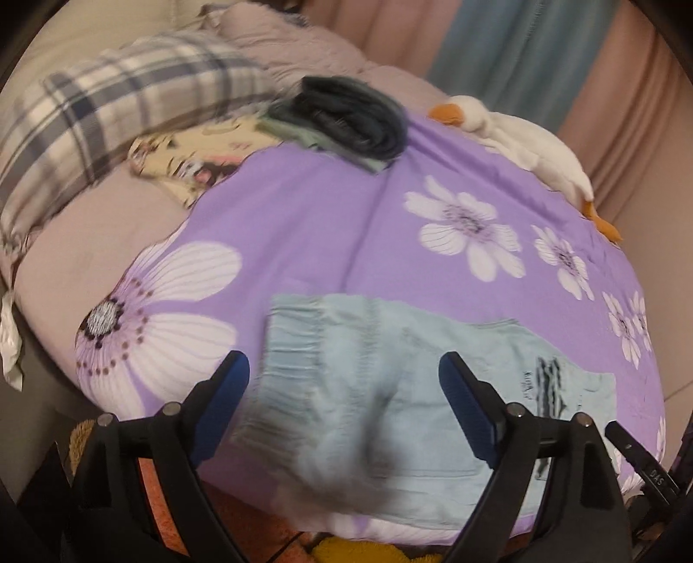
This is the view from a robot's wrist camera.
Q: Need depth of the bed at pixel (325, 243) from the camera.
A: 26.2 cm
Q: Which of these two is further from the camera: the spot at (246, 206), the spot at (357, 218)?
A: The spot at (357, 218)
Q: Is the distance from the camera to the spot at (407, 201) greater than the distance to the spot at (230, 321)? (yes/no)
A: Yes
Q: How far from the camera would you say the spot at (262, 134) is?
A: 38.8 cm
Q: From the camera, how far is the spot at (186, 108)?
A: 30.5 cm
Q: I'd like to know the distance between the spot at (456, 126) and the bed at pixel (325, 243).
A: 67.9 cm
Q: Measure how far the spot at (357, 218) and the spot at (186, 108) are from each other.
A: 34.5 cm
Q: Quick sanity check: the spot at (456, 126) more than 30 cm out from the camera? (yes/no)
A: Yes
